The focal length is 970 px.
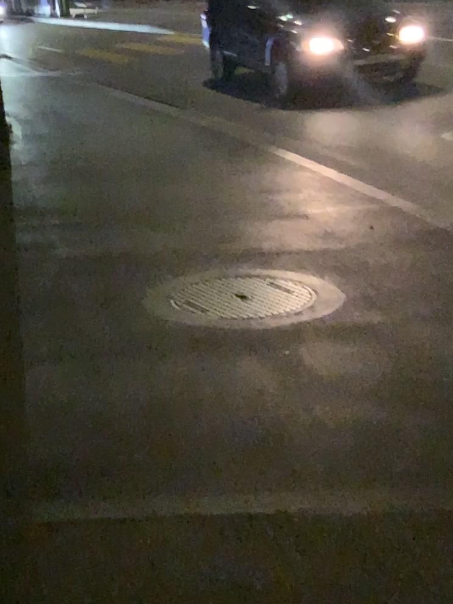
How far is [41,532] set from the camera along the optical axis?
277cm

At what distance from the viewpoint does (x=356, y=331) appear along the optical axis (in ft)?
14.3

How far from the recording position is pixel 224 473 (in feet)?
10.2

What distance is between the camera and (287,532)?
2763 mm

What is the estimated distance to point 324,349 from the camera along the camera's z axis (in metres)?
4.15

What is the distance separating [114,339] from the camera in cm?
432

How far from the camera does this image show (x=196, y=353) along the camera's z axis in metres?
4.12
